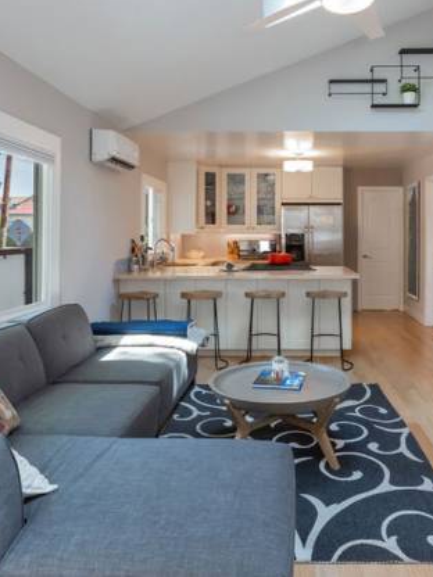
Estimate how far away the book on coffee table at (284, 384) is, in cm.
282.4
